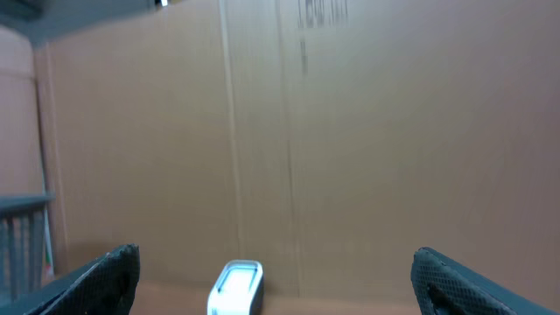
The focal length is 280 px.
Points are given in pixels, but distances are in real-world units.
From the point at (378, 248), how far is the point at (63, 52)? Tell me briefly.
Roughly 105.3 cm in a straight line.

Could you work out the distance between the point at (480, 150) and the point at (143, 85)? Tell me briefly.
Just about 81.3 cm.

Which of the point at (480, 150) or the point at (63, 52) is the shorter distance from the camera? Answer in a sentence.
The point at (480, 150) is nearer the lens.

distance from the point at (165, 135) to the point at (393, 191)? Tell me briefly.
Straight line: 58.1 cm.

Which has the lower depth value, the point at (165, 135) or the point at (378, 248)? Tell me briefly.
The point at (378, 248), it seems.

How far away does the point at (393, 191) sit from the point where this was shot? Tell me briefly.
Around 58.7 cm.

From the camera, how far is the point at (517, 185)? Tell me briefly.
Close to 52.0 cm.

